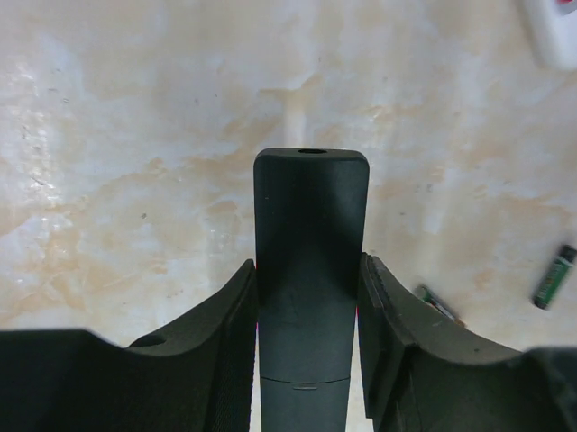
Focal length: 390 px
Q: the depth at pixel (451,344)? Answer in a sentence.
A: The distance between the lens and pixel (451,344) is 7.2 cm.
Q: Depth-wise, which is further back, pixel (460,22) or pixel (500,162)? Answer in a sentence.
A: Depth comparison of pixel (460,22) and pixel (500,162): the farther is pixel (500,162).
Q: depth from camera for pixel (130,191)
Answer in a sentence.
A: Seen from the camera, pixel (130,191) lies at a depth of 18.2 cm.
